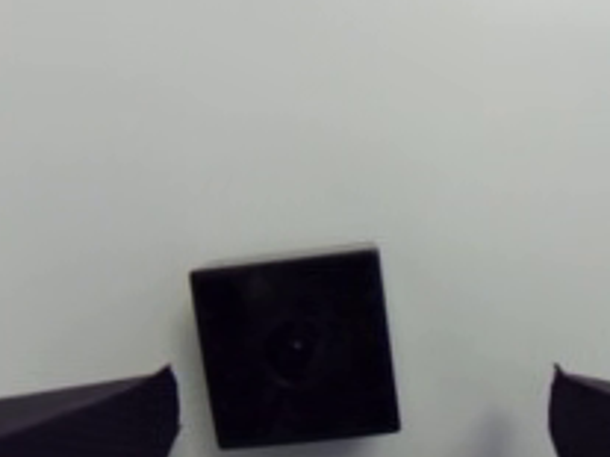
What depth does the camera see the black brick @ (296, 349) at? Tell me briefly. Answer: Roughly 0.110m from the viewpoint.
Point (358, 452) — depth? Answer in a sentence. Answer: I'd say 0.132m.
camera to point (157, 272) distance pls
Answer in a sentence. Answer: The camera is 0.133m from point (157, 272).
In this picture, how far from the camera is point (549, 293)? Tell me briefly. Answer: About 0.127m.
